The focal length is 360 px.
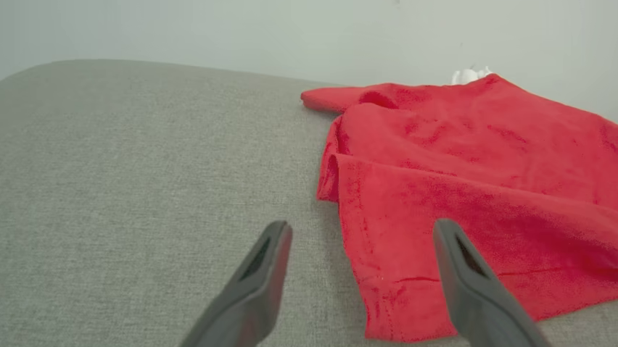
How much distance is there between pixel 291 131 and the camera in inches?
11.82

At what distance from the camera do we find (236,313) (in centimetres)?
7.4

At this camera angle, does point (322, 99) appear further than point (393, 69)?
No

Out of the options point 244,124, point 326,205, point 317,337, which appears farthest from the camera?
point 244,124

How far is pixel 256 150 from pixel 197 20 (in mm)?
348

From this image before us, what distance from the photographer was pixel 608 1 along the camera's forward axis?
0.52 meters

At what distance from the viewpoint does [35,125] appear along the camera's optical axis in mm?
300

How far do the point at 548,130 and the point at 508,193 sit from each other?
6.18 inches

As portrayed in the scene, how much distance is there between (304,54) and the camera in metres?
0.56

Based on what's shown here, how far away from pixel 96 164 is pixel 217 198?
92 millimetres

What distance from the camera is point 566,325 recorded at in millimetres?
182

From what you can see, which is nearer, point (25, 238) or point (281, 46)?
point (25, 238)

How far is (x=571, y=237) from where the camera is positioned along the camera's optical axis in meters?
0.19

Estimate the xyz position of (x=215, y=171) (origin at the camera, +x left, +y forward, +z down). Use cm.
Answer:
(6.4, 25.6, -0.2)

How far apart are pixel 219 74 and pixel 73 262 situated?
0.808 feet

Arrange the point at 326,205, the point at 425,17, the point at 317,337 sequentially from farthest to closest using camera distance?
the point at 425,17
the point at 326,205
the point at 317,337

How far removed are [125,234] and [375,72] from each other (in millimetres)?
474

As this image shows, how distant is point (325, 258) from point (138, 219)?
11.3cm

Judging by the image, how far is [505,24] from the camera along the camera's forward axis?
54.4cm

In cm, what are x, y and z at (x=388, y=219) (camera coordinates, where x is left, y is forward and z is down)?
(-4.2, 18.5, 2.4)

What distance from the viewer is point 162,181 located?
24.8 centimetres

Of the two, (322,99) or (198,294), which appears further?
(322,99)

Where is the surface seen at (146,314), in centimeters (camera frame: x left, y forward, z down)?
(7.9, 18.1, 6.8)
